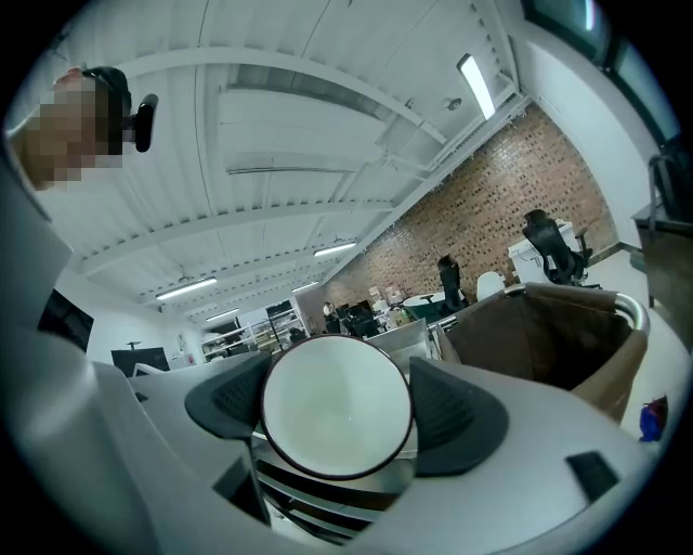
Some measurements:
Depth of the point at 252,320 from the viewer? Answer: 16.0 feet.
The point at 371,293 is how far from the camera? Answer: 15.5 feet.
At what distance from the camera does the point at 427,176 appear? Answer: 8.4 feet.
Which of the point at 390,273 and the point at 252,253 is the camera farther from? Answer: The point at 390,273.
